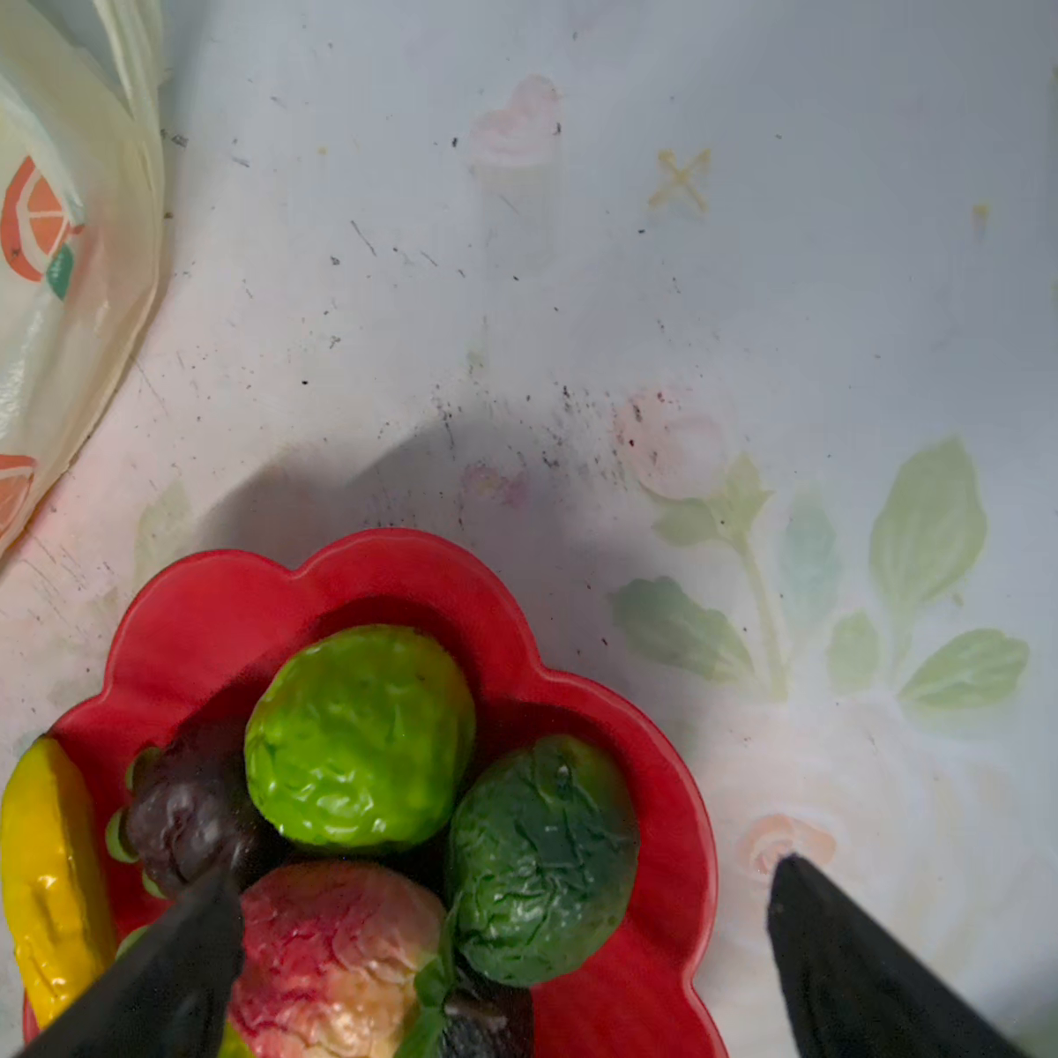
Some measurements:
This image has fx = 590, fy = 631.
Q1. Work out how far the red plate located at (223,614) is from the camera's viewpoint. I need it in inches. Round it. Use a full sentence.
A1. The z-distance from the camera to the red plate located at (223,614) is 9 inches.

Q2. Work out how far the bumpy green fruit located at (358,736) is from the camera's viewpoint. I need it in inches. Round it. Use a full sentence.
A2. The z-distance from the camera to the bumpy green fruit located at (358,736) is 7 inches.

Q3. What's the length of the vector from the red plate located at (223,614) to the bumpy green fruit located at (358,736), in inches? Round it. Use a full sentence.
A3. The red plate located at (223,614) and the bumpy green fruit located at (358,736) sit about 3 inches from each other.

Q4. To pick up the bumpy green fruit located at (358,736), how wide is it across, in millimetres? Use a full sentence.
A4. The bumpy green fruit located at (358,736) measures 71 millimetres across.

